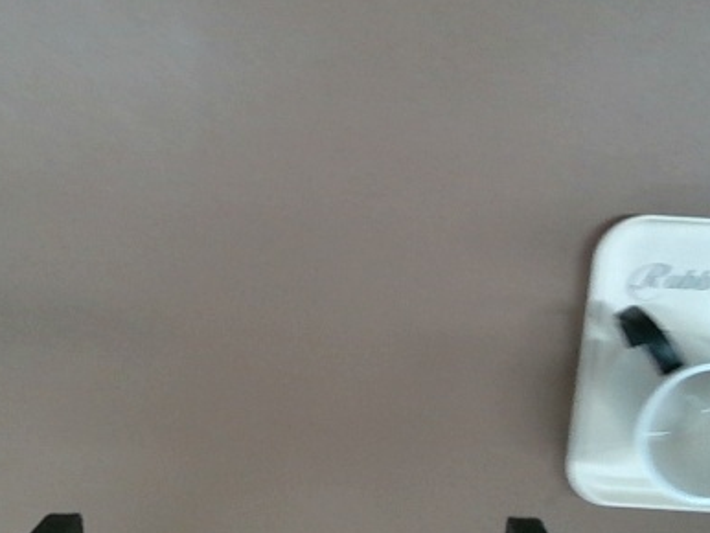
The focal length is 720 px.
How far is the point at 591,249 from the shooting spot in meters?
0.51

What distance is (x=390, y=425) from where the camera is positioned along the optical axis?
0.54 metres

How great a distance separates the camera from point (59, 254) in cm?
51.9

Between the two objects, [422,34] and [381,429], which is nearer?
[422,34]

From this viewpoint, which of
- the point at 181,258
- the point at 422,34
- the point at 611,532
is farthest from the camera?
the point at 611,532

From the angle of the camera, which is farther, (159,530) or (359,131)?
(159,530)

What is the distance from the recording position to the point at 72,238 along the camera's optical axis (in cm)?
51.7

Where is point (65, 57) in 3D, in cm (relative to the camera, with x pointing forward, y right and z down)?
(49.2, -20.1, -14.5)

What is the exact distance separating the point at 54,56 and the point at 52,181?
8.7 cm

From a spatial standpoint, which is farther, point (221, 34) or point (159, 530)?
point (159, 530)

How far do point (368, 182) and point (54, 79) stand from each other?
0.23 m

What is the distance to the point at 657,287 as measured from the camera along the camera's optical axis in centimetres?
50.8

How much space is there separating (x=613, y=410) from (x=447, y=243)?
17.5cm

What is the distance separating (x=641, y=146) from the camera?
0.49 m

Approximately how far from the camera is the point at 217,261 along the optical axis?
51.8 centimetres

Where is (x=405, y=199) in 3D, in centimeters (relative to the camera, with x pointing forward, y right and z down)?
(50.5, 3.5, -4.7)

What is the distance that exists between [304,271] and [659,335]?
24.2cm

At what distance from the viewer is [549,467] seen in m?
0.54

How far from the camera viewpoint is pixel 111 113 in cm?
49.9

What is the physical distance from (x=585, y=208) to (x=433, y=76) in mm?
141

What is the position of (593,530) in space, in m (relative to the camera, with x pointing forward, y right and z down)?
(0.551, 0.185, 0.206)

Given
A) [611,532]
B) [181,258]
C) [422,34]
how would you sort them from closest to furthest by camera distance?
[422,34] < [181,258] < [611,532]
